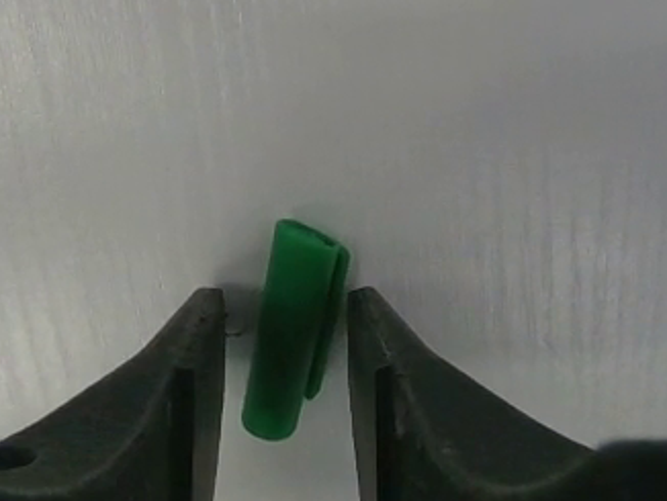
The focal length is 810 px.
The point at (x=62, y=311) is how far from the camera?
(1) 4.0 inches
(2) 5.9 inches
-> (2)
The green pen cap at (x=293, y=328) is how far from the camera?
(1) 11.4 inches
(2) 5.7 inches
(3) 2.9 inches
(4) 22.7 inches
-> (2)
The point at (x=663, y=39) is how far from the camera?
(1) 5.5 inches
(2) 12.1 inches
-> (1)
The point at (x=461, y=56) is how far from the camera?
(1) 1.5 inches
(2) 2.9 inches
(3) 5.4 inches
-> (3)
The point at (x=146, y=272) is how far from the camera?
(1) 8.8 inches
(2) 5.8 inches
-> (2)
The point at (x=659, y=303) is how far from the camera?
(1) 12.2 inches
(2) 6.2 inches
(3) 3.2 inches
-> (2)
